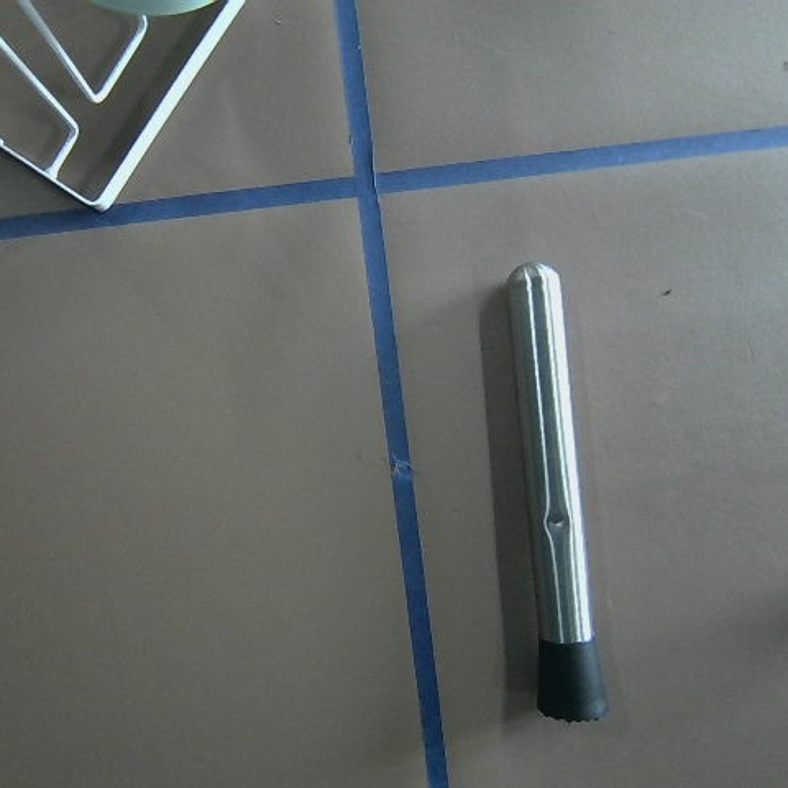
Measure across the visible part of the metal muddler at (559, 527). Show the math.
True size ≈ 20.7 cm
Edges: (542, 265), (573, 719)
Size in pixels = √((573 - 542)² + (719 - 265)²) = 455 px
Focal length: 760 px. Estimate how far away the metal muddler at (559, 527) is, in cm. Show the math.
Depth = focal length × true size / size in pixels = 760 × 20.7 / 455 = 34.6 cm
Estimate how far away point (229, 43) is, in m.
0.35
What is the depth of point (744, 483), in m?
0.37
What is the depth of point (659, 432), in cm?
36.5
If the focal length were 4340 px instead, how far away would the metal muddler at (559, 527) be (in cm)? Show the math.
Depth = focal length × true size / size in pixels = 4340 × 20.7 / 455 = 197.4 cm
